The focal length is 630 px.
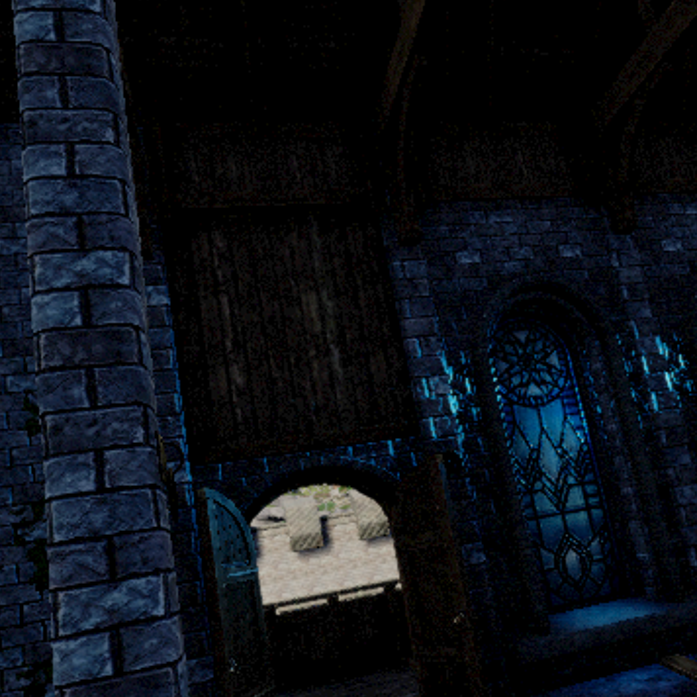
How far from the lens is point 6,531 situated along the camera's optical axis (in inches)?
237

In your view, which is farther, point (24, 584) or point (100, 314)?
point (24, 584)

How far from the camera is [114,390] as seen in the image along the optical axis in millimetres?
3008

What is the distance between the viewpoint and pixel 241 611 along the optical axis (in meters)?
5.88

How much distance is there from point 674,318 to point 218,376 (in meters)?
5.91

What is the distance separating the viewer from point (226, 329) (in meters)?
7.17

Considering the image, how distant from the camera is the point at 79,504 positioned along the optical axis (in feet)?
9.20

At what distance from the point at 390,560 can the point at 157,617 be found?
83.3 ft

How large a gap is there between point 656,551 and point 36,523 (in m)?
6.70

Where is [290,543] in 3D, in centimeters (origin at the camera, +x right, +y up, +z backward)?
(-240, -834, -2578)

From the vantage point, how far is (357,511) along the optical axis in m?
26.6

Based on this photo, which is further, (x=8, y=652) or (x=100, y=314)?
(x=8, y=652)

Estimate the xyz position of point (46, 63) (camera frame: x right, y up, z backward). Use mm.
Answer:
(-1536, 1422, -3547)

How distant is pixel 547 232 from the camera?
27.1 feet

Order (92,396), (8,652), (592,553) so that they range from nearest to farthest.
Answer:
1. (92,396)
2. (8,652)
3. (592,553)

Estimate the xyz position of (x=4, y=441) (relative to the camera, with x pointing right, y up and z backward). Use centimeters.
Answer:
(-336, -96, -632)

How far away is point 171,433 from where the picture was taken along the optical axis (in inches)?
257

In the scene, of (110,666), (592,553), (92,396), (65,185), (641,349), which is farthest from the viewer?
(641,349)

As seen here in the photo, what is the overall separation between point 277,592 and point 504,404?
67.7 feet

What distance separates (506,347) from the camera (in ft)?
26.4

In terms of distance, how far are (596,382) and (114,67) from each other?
6.27 meters

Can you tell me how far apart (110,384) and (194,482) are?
379 cm

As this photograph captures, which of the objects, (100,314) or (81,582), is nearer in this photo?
(81,582)
